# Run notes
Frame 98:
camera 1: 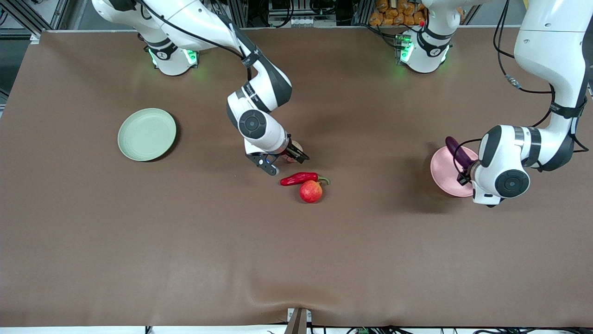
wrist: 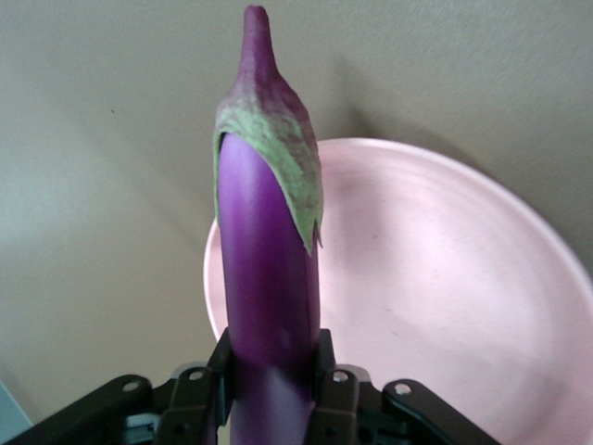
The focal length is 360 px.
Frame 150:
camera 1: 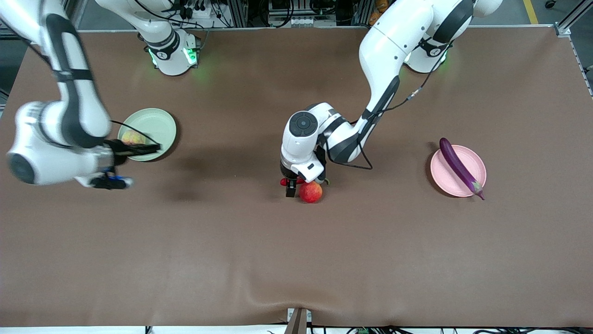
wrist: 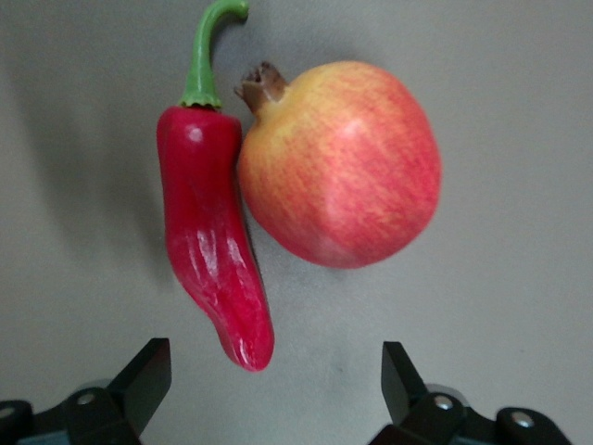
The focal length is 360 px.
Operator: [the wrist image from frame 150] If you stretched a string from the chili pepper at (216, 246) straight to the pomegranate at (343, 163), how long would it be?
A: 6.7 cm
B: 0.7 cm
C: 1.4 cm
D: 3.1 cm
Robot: A
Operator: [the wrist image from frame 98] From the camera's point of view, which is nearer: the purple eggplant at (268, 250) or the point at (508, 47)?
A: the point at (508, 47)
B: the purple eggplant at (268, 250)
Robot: B
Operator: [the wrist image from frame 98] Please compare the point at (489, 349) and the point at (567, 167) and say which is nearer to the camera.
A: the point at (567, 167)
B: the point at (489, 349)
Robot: A
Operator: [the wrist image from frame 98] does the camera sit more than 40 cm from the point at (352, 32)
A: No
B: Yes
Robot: A
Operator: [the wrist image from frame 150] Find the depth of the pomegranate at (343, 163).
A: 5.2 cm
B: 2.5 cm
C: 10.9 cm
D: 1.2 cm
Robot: C
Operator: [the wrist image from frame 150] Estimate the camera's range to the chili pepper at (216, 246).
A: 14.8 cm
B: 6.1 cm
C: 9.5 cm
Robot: A
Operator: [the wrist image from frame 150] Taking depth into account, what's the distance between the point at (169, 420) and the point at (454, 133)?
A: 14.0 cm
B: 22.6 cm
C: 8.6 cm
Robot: B
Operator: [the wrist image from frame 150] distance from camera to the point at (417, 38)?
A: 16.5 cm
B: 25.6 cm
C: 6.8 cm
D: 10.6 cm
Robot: A
